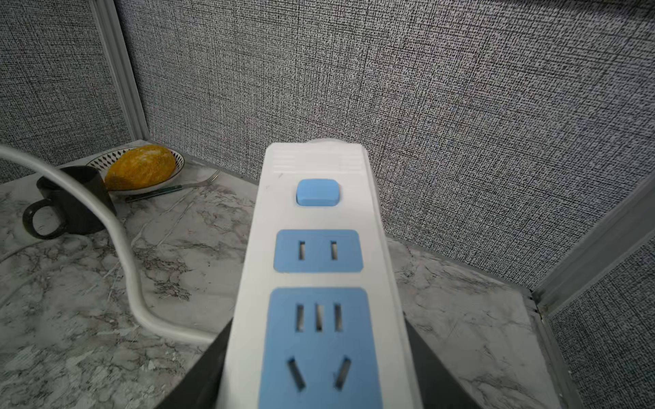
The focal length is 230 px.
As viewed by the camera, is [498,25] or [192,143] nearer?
[498,25]

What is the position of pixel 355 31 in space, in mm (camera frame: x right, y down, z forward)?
(66, -280, 410)

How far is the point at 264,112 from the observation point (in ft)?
1.840

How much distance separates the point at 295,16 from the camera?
1.460 ft

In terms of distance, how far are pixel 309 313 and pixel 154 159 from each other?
638mm

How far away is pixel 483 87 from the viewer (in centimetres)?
36.3

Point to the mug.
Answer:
[74, 205]

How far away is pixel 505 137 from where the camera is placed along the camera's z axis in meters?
0.376

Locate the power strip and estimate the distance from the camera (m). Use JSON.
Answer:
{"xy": [318, 269], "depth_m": 0.079}

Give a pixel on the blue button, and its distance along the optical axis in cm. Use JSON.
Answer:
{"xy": [318, 192], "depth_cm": 10.0}

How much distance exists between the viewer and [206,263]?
443 mm

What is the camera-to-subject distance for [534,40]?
322mm

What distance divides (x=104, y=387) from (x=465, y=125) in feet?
2.046

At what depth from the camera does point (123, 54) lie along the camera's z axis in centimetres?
66.4

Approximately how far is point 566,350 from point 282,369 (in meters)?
0.611

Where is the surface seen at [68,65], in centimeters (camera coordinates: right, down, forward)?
(-65.3, -32.3, 59.3)

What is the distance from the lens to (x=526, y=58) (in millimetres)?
330

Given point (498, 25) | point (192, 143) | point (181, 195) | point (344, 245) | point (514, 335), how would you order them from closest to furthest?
point (344, 245)
point (498, 25)
point (514, 335)
point (181, 195)
point (192, 143)

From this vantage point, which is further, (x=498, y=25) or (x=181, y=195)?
(x=181, y=195)

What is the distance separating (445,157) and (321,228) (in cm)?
41.7
